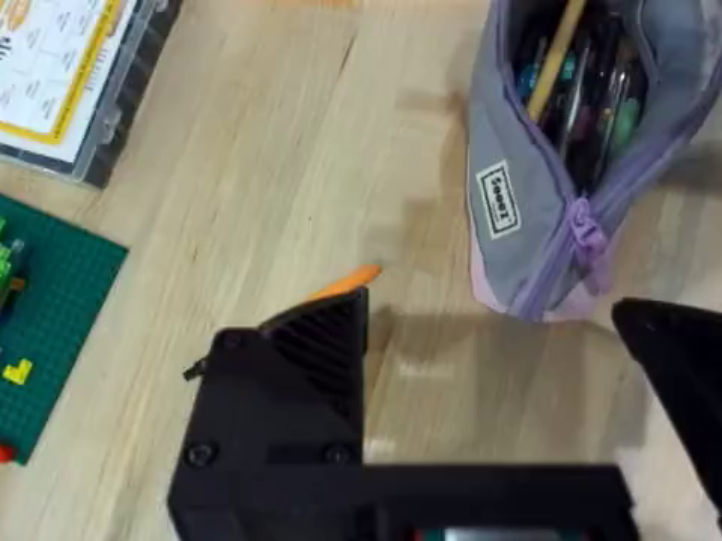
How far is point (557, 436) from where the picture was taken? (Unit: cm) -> Approx. 32.3 centimeters.
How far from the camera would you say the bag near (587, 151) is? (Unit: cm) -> Approx. 31.6 centimeters.
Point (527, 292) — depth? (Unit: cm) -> Approx. 29.1 centimeters.
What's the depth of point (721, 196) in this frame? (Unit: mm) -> Approx. 334 millimeters.
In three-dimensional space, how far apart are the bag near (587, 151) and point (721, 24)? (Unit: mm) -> Approx. 84 millimeters.
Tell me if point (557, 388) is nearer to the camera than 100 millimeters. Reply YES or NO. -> NO.
